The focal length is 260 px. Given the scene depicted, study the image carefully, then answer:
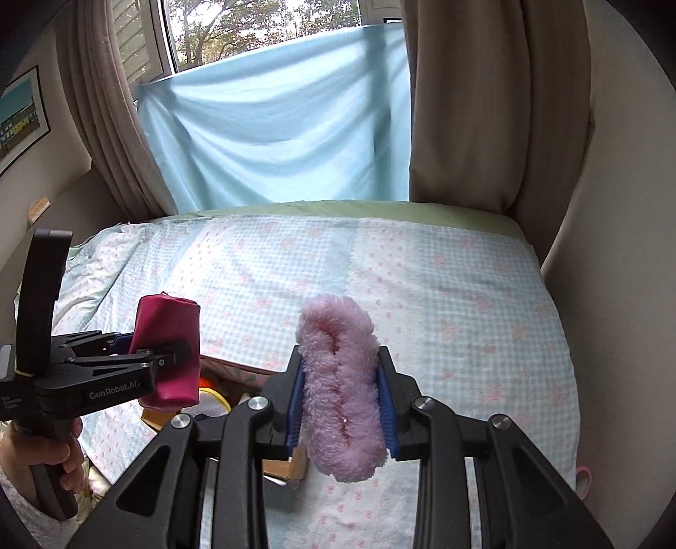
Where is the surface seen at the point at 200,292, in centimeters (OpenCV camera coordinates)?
(-40.0, 0.8, 67.8)

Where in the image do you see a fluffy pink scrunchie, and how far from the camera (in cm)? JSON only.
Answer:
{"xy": [338, 389], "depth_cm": 10.0}

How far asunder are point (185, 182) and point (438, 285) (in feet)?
4.420

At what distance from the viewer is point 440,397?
0.421 m

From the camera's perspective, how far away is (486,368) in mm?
437

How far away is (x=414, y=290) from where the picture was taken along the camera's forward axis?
0.582m

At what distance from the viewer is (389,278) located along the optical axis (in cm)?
61.4

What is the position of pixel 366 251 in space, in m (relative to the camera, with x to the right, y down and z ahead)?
(0.074, -0.099, 0.683)

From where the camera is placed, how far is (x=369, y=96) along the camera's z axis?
2.423 feet

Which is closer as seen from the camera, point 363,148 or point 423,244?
point 423,244

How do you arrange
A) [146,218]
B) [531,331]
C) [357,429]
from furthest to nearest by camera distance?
[146,218] > [531,331] > [357,429]

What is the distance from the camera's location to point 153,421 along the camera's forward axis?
36.2 centimetres

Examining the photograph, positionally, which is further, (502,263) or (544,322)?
(502,263)

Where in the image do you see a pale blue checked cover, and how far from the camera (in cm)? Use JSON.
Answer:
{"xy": [444, 296], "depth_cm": 56.0}

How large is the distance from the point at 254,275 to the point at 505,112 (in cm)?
84.1

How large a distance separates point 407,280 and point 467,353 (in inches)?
8.91

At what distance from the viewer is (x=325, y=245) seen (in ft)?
2.358

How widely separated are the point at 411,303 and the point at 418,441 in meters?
0.518

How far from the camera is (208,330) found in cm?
58.9

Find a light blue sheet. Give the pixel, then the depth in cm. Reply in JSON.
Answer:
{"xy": [275, 127], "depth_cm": 88.1}
